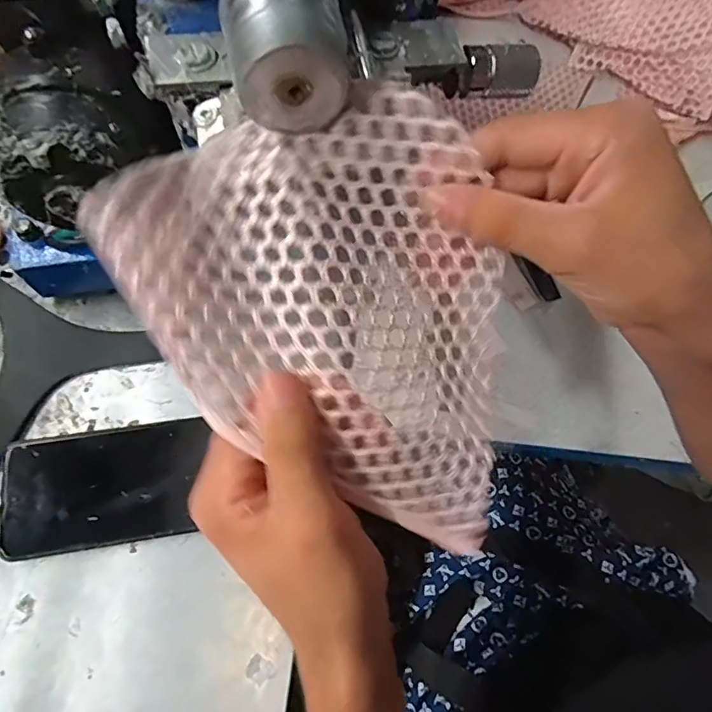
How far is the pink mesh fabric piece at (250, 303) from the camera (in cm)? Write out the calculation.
Opposite edges: (388, 81), (388, 519)
Real size ≈ 18.1 cm
Apparent size = 519 − 81 = 438 px
Focal length ≈ 500 px
Depth = focal length × real size / apparent size = 500 × 18.1 / 438 = 20.7 cm
